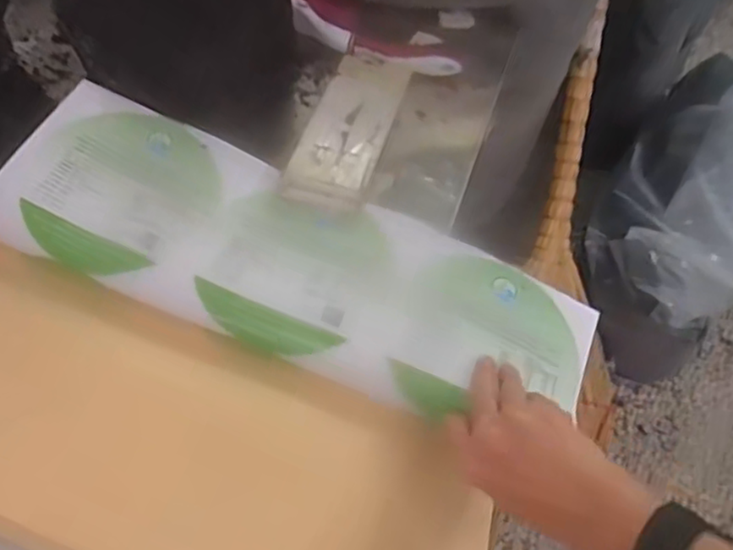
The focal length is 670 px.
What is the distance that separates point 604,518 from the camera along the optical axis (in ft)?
1.22

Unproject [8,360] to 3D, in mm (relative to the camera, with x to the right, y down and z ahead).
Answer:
(-255, 61, 459)

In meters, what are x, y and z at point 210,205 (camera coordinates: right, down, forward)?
(-0.127, -0.057, 0.537)

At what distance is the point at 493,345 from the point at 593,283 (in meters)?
0.66

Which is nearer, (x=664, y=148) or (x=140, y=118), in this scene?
(x=140, y=118)

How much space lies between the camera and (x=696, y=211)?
112.2 centimetres

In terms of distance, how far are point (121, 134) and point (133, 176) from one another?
42 mm

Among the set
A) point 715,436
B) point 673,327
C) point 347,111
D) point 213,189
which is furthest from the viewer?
point 715,436

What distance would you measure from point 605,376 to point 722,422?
0.25m

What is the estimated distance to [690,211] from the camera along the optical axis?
1125 millimetres

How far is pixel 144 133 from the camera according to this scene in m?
0.56

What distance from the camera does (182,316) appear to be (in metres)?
0.48

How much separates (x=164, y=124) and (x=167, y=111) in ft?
0.04

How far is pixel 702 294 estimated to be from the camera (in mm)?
1054

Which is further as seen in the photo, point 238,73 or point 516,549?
point 516,549

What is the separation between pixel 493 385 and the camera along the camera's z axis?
0.45 m

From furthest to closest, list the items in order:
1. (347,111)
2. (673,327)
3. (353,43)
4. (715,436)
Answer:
(715,436), (673,327), (353,43), (347,111)

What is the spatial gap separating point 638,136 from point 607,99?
0.324 feet

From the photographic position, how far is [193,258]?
19.97 inches

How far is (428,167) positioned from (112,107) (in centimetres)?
28.7

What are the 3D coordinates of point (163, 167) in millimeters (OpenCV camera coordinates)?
(-171, -90, 549)

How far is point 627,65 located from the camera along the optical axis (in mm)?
1196

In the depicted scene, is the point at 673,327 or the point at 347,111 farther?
the point at 673,327
